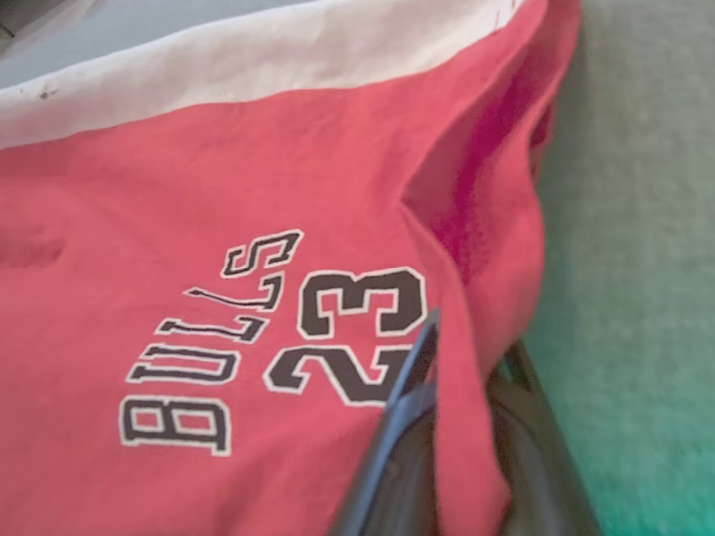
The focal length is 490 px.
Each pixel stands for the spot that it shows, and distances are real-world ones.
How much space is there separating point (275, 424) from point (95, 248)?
91mm

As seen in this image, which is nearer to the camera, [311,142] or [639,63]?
[639,63]

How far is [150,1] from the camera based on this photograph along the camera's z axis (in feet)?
1.03

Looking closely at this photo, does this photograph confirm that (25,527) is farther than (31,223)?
No

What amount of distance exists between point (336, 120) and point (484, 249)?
0.07m

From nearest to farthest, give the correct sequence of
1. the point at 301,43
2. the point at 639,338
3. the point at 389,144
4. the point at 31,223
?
the point at 639,338
the point at 389,144
the point at 301,43
the point at 31,223

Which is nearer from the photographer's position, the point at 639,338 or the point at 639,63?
the point at 639,338

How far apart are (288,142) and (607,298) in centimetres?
9.9

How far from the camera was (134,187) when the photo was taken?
168 millimetres

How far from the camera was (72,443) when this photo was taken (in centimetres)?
12.5

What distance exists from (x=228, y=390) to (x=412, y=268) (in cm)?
4.7

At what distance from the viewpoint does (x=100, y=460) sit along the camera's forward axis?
0.394 feet

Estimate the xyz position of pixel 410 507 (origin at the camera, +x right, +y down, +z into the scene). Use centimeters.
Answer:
(0.7, 3.1, 6.3)

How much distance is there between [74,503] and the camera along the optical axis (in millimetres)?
120

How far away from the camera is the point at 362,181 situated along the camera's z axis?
0.417 feet

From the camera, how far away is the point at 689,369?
0.08m

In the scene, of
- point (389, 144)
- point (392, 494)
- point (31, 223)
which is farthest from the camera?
point (31, 223)

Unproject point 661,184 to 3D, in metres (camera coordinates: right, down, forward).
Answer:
(0.065, -0.019, 0.096)

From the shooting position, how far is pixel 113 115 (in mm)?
186

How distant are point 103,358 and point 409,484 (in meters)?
0.09

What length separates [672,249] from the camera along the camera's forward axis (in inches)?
3.51

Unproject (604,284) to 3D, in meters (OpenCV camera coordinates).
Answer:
(0.050, 0.003, 0.093)

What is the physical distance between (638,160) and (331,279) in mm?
75
